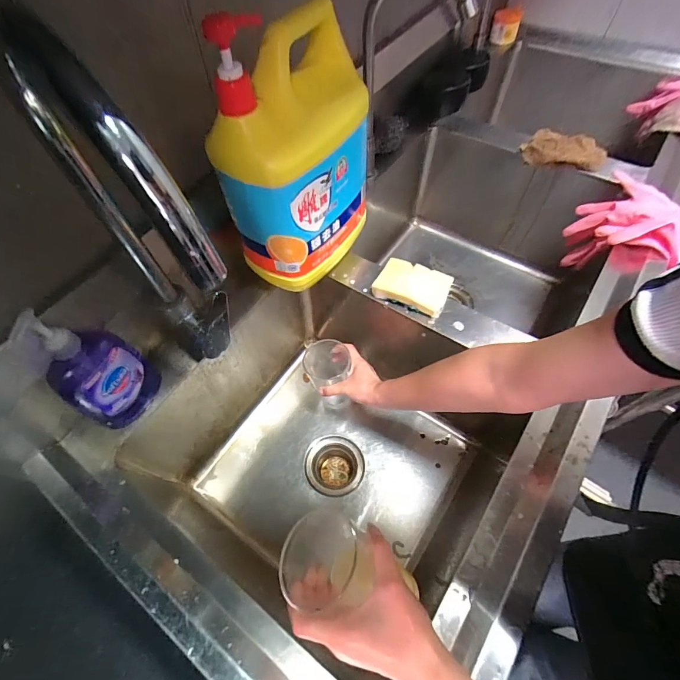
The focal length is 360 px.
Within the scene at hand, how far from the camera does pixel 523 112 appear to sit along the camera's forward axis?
1110 millimetres

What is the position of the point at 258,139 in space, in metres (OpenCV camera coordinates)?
(-0.086, -0.207, 0.379)

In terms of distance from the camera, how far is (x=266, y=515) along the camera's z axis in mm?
625

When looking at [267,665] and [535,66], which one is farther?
[535,66]

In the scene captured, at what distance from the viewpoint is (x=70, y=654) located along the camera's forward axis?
0.947ft

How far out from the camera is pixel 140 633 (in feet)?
1.073

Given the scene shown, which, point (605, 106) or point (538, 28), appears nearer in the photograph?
point (538, 28)

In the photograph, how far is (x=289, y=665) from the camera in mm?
332

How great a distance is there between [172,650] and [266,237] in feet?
1.531

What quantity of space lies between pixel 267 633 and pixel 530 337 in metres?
0.489

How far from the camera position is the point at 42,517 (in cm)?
38.4

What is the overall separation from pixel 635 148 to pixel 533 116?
38.3 centimetres

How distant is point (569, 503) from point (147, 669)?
459 millimetres

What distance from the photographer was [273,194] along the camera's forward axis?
416 millimetres

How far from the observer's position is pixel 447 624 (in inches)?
13.89

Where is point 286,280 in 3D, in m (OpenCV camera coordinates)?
(-0.081, -0.087, 0.530)

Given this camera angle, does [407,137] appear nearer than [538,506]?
No

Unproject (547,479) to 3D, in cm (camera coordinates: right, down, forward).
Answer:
(23.7, 16.2, 41.8)

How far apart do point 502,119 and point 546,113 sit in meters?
0.132

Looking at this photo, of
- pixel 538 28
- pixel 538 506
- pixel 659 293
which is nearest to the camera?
pixel 659 293

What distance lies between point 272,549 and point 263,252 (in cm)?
48.7

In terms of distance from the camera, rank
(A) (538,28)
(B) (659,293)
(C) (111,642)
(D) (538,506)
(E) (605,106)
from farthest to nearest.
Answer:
(E) (605,106), (A) (538,28), (D) (538,506), (C) (111,642), (B) (659,293)

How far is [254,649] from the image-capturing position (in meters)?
0.336
